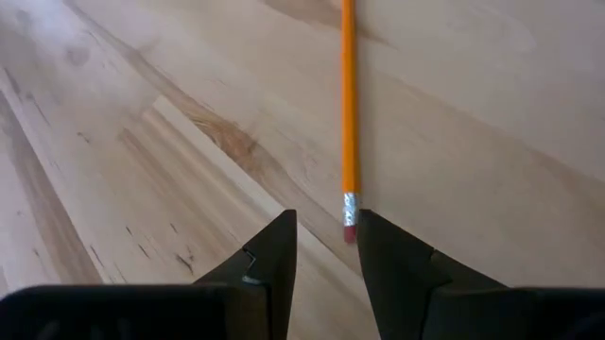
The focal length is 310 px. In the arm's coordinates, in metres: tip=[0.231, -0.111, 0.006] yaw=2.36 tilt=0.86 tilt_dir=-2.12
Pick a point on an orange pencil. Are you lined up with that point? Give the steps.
Orange pencil: at (350, 88)
Spot straight below the gripper: (341, 239)
Error right in the picture ≈ 0.009 m
Error up in the picture ≈ 0.076 m
Picture right, in the arm's axes = (cos(yaw), sin(yaw)) = (cos(2.36), sin(2.36)) = (-0.710, 0.704)
Picture up, in the arm's axes = (-sin(yaw), cos(yaw)) = (-0.704, -0.710)
Move = error right * picture right + error up * picture up = 0.009 * (-0.710, 0.704) + 0.076 * (-0.704, -0.710) = (-0.060, -0.048) m
New position = tip + move = (0.231, -0.111) + (-0.060, -0.048) = (0.171, -0.159) m
Length of the move = sqrt((-0.060)^2 + (-0.048)^2) = 0.077 m
Lined up (within 0.02 m)? 0.077 >= 0.02, so no
